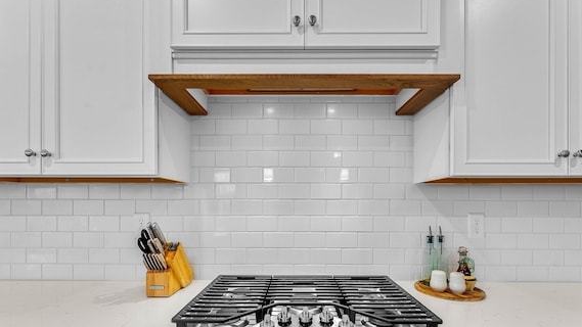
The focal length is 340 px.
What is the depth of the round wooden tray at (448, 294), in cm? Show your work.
Endpoints: (414, 287), (485, 296)
Physical size: about 31.3 cm
Size in pixels = sqrt((485 - 414)^2 + (296 - 287)^2) = 72 px
Depth = focal length * physical size / size in pixels = 340 * 31.3 / 72 = 147.8 cm
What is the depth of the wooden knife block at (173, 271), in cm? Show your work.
Endpoints: (169, 242), (169, 296)
Physical size: about 24.9 cm
Size in pixels = 296 - 242 = 54 px
Depth = focal length * physical size / size in pixels = 340 * 24.9 / 54 = 156.8 cm
